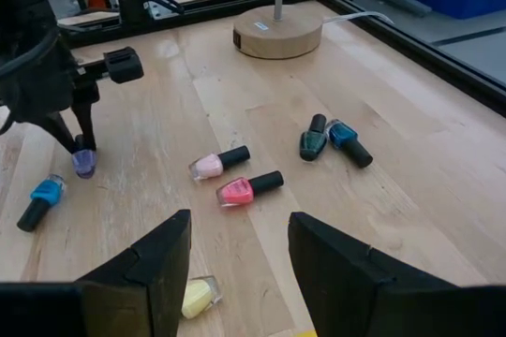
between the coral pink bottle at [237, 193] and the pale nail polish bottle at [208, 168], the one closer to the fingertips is the coral pink bottle.
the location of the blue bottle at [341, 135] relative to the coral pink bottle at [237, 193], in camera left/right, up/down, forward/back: 110 millimeters to the right, 56 millimeters up and 37 millimeters forward
